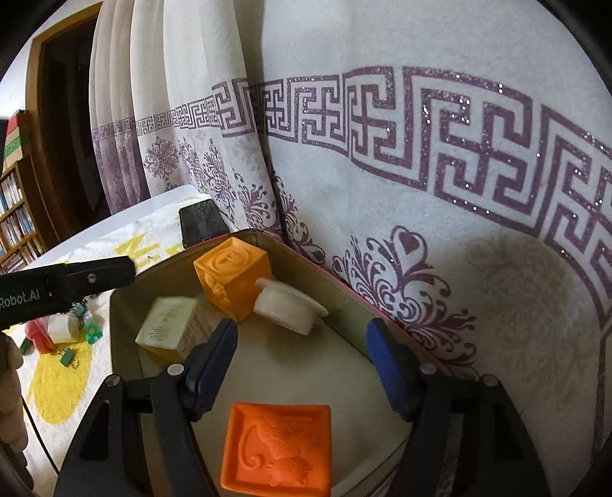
the point at (176,222) z distance from camera = 16 inches
camera depth of the point at (400,358) = 3 inches
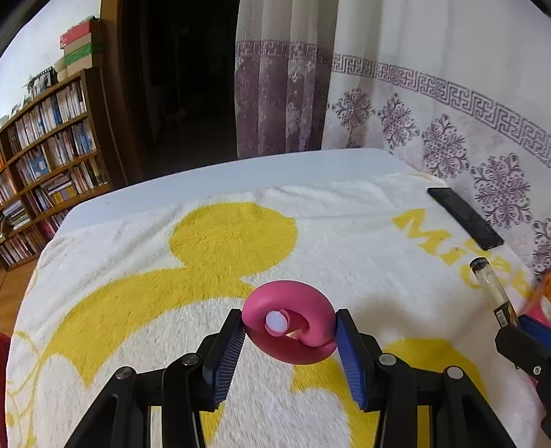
the point at (457,253) z distance from camera = 10 inches
camera depth of the point at (221,126) = 108 inches
